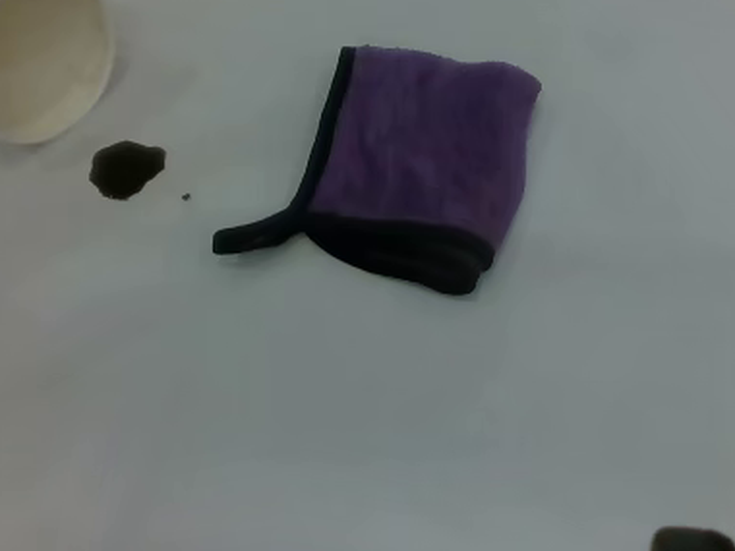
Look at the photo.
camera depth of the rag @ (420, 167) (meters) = 0.578
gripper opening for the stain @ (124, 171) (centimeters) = 3.8
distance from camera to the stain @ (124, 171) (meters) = 0.612
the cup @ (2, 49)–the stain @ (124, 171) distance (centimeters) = 8.5
